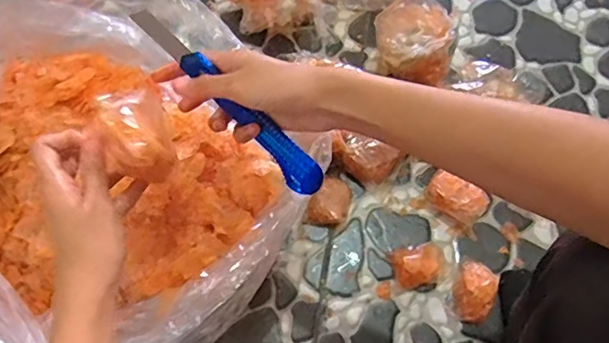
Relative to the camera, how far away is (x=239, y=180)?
1.602ft

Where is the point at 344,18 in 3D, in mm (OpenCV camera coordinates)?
(64, -243, 826)

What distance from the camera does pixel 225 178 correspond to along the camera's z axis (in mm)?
481

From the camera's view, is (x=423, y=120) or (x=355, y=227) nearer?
(x=423, y=120)

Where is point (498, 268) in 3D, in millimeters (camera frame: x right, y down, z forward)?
(257, 129, 686)

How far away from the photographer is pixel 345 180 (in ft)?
2.42

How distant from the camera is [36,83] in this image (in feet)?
1.84

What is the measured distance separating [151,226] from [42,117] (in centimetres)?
19.3

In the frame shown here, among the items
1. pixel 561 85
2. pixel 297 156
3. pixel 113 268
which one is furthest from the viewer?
pixel 561 85

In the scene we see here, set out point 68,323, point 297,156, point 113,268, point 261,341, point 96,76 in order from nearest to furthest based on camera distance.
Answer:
point 68,323
point 113,268
point 297,156
point 96,76
point 261,341

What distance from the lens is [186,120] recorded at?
1.628 feet

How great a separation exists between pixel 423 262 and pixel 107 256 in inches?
17.92

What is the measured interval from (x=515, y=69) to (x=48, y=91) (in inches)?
25.07

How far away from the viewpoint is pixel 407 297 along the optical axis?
67.6 cm

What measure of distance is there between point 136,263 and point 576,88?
0.67 m

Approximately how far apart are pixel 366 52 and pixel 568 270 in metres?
0.55

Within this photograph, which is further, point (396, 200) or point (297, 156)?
point (396, 200)

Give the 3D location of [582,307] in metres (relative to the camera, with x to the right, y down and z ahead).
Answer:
(0.177, 0.087, 0.329)

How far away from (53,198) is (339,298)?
434mm

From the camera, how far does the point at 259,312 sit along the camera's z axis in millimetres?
667

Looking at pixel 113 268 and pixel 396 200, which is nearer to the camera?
pixel 113 268

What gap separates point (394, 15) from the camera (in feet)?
2.40

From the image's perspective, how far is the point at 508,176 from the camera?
11.79 inches
